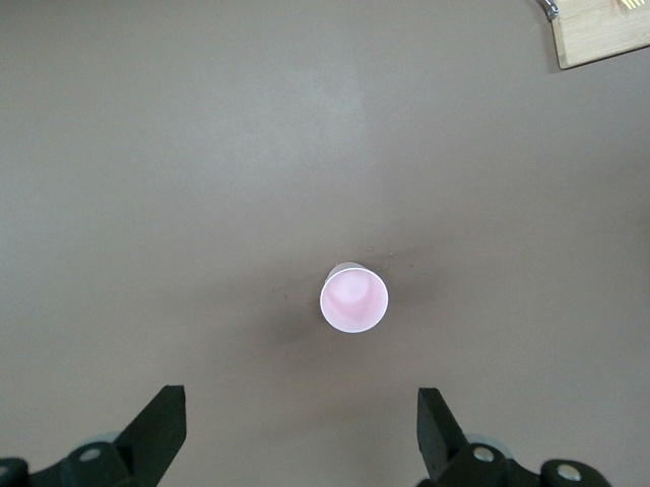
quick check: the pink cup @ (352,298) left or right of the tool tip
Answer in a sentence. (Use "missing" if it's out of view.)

Compared with the jaws, the pink cup @ (352,298) is off to the right.

